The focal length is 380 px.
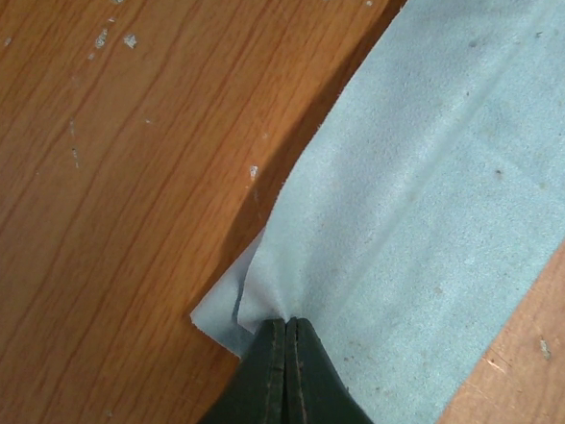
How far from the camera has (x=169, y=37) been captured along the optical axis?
0.11 m

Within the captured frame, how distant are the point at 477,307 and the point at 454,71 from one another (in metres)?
0.06

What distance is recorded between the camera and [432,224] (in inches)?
3.96

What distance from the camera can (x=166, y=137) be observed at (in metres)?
0.11

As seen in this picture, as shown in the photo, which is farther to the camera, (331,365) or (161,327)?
(161,327)

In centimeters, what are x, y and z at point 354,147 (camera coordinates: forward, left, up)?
(10.2, -1.9, 1.8)

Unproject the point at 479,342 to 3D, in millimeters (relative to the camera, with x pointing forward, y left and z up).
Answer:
(97, -51, -34)

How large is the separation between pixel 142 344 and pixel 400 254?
0.07 m

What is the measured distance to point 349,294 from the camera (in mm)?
99

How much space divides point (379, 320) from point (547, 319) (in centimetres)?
4.4

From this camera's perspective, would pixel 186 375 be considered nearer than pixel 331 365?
No

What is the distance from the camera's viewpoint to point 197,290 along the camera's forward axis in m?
0.10

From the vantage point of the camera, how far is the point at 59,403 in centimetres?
10.1

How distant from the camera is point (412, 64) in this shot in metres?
0.10

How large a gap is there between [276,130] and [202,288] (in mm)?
49

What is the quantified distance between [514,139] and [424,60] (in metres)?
0.03

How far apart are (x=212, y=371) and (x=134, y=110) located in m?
0.08

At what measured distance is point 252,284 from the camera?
98 mm

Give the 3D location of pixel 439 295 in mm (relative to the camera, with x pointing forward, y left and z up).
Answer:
(99, -41, -22)

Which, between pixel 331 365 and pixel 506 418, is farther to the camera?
pixel 506 418

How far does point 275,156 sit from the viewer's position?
10.6 centimetres
